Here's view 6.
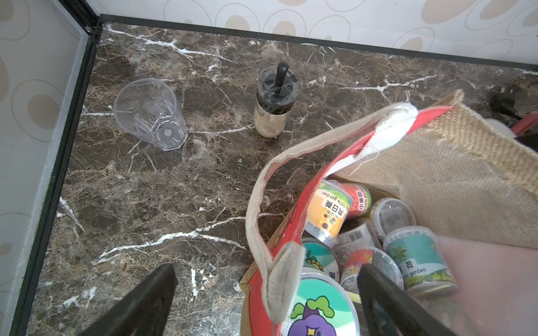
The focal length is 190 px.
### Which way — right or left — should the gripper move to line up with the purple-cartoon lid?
Right.

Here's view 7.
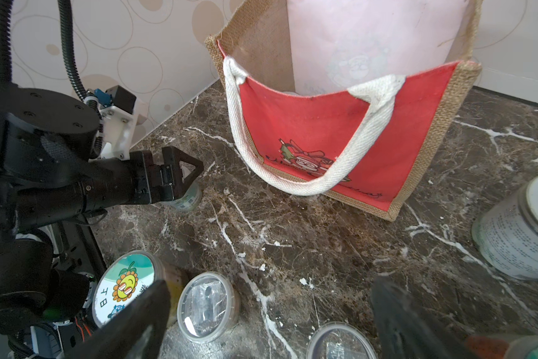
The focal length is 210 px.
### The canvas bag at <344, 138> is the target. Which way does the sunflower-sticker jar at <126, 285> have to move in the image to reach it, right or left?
Right.

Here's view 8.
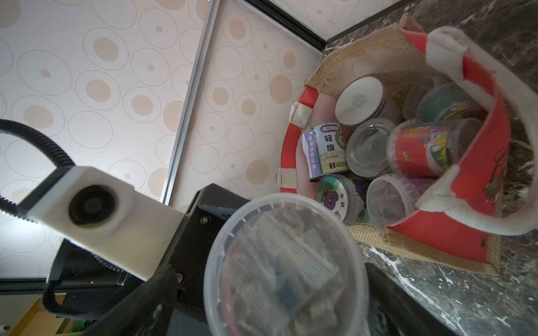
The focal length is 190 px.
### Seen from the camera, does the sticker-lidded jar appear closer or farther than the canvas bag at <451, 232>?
Farther.

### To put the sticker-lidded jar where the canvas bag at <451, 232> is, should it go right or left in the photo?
Right.

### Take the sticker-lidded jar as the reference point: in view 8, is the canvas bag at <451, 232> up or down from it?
Down.

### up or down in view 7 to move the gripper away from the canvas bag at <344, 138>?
Down.

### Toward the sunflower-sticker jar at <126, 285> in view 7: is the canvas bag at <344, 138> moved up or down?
Down.

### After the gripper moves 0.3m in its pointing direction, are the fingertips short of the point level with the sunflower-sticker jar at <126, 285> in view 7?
Nope.

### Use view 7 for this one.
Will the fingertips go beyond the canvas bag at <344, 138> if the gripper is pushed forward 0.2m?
Yep.

